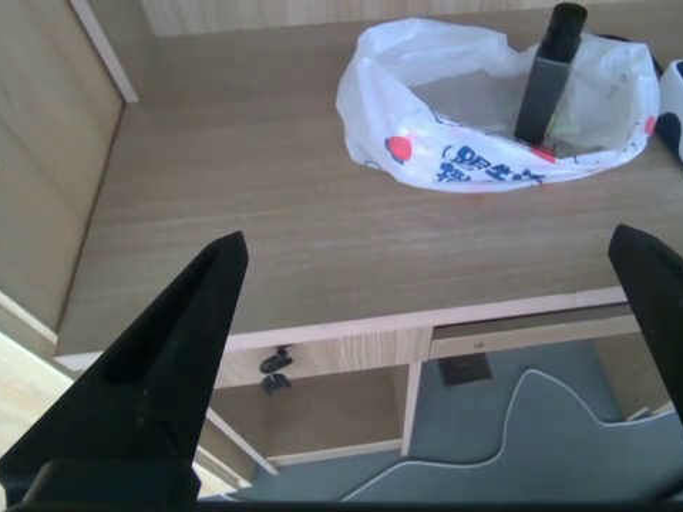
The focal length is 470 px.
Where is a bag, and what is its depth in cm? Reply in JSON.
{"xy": [431, 87], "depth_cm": 53.3}
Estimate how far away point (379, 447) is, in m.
0.929
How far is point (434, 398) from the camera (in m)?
1.061
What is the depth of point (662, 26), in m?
0.667
